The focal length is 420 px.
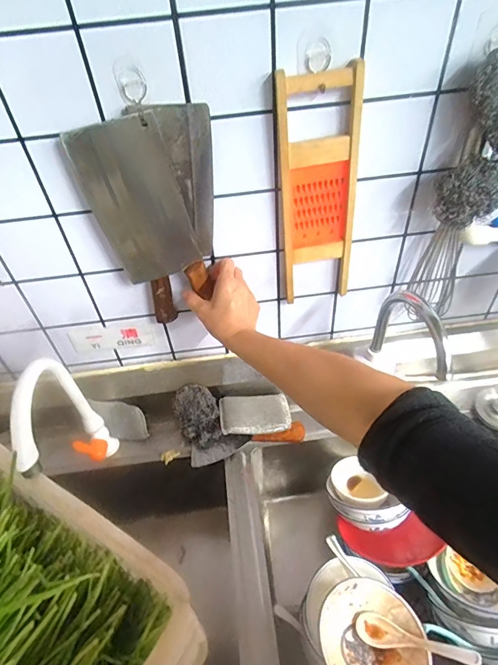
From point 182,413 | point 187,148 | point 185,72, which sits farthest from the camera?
point 182,413

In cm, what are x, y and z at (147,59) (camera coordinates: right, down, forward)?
(-11.2, -29.9, 45.6)

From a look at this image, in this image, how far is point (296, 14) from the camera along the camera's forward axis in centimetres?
43.1

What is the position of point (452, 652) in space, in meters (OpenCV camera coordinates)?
(0.280, 0.440, 0.573)

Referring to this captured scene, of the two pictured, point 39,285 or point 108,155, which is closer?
point 108,155

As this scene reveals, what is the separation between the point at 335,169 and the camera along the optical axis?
0.557 meters

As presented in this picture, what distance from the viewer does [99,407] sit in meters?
0.757

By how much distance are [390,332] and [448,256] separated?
0.172m

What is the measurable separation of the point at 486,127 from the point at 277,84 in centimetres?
25.9

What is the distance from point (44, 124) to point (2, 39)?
84 millimetres

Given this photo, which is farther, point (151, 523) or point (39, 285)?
point (151, 523)

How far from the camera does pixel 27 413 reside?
51.4 centimetres

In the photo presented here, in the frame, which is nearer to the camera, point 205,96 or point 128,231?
point 205,96

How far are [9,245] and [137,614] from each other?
51.3 centimetres

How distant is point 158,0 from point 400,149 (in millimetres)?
346

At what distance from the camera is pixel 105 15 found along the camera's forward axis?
16.85 inches

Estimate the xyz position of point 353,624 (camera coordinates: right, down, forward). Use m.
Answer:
(0.160, 0.448, 0.638)

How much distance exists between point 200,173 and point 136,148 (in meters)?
0.083

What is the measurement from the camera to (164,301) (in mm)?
666

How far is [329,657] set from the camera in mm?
587

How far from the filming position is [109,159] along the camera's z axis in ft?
1.681

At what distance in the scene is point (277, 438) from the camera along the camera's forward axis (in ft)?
2.449

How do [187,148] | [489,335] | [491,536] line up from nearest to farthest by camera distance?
[491,536], [187,148], [489,335]
